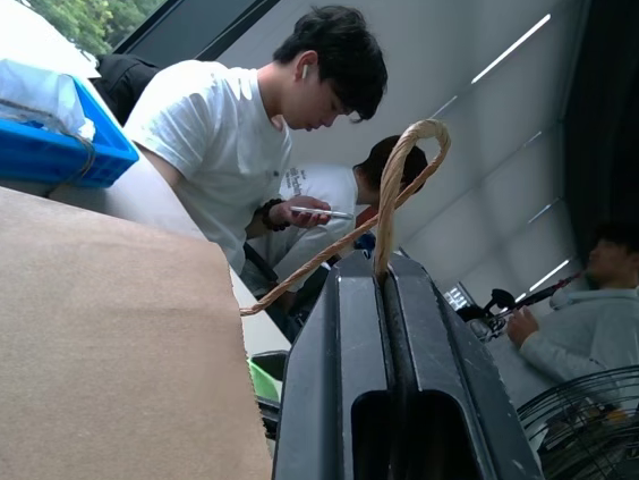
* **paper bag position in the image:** (98, 354)
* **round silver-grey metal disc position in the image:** Round silver-grey metal disc not found
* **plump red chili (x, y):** Not found
